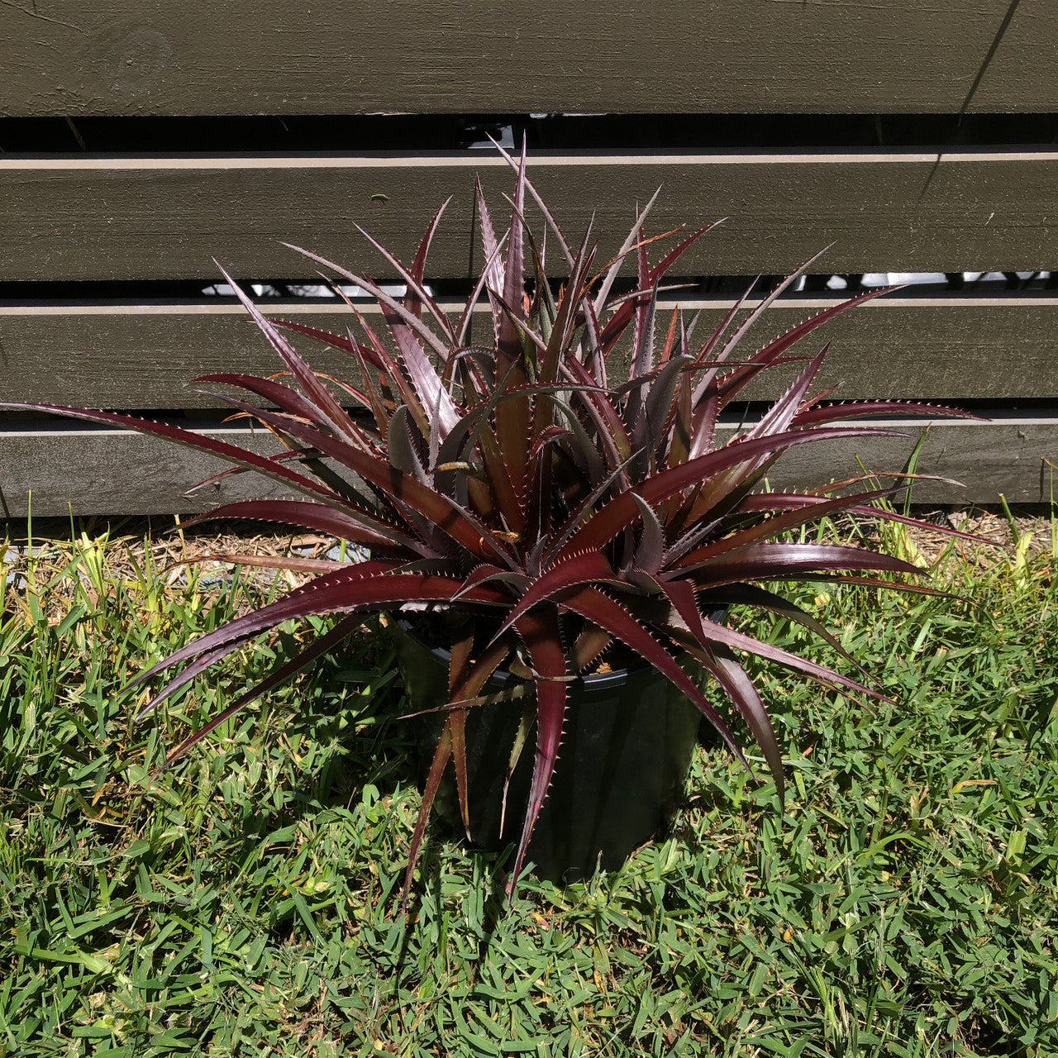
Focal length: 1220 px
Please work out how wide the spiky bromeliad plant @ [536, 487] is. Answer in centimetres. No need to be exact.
60 centimetres
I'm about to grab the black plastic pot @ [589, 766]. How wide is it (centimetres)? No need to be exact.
21 centimetres
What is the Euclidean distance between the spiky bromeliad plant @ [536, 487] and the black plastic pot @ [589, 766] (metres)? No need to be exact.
0.21 metres
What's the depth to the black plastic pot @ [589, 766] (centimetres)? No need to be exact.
91 centimetres
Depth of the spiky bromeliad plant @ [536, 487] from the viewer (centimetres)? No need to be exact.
88 centimetres
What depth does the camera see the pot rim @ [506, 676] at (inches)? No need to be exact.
33 inches
